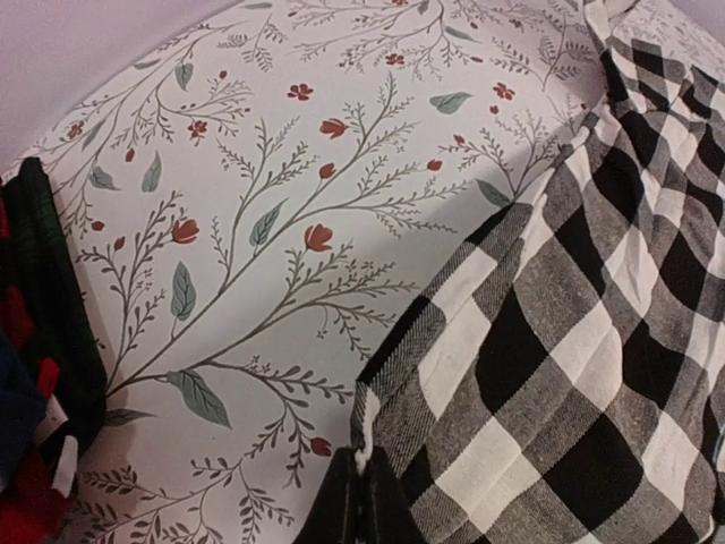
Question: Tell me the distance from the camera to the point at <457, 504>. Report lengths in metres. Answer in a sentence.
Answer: The point at <457, 504> lies at roughly 0.135 m from the camera.

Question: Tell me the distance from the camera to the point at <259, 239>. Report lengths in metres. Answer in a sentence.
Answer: The point at <259, 239> lies at roughly 0.195 m from the camera.

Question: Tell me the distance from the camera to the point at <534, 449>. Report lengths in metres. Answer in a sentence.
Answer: The point at <534, 449> lies at roughly 0.145 m from the camera.

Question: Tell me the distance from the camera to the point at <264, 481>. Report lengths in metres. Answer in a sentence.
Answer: The point at <264, 481> lies at roughly 0.153 m from the camera.

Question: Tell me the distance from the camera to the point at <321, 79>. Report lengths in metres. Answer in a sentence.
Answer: The point at <321, 79> lies at roughly 0.239 m from the camera.

